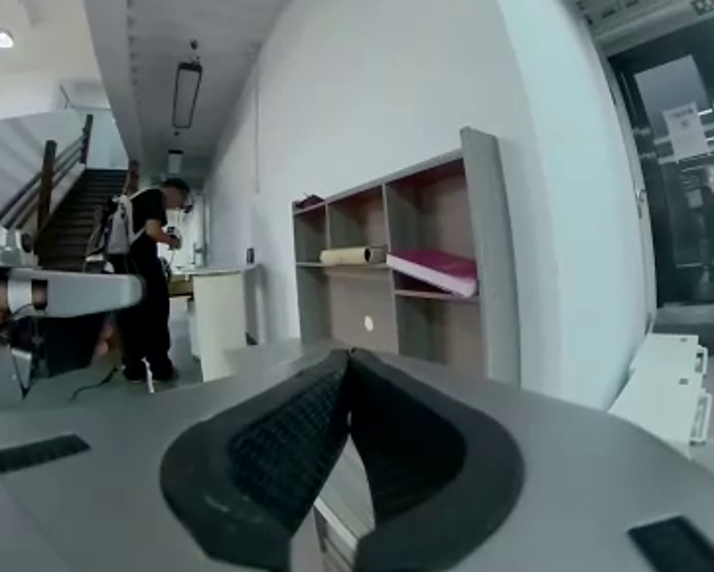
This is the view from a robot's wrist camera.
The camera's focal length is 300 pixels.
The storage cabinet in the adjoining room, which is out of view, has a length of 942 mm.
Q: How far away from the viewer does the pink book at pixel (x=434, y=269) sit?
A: 60.9 cm.
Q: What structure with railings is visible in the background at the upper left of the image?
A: A staircase
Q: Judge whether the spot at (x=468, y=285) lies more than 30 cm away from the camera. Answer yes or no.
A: Yes.
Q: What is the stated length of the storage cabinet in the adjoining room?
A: The stated length of the storage cabinet is 942 mm.
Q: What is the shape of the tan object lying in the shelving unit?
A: Cylindrical
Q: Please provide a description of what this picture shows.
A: A dark two-fingered gripper is in the foreground before a grey shelving unit holding a tan roll and a pink item, while a person with a backpack stands near a staircase on the left.
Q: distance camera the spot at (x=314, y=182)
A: 131.0 cm.
